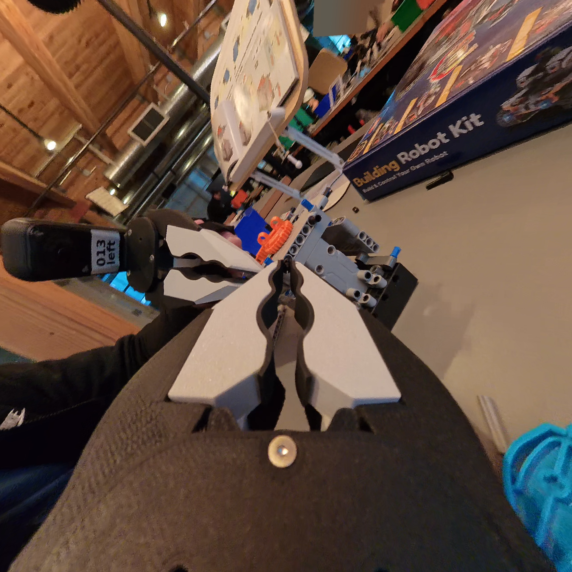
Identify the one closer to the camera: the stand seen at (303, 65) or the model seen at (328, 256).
the model
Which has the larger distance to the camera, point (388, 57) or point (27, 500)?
point (388, 57)
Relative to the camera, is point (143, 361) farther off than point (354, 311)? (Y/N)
Y
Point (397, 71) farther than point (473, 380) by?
approximately 54.2 inches
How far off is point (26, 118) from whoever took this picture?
approximately 120.2 inches
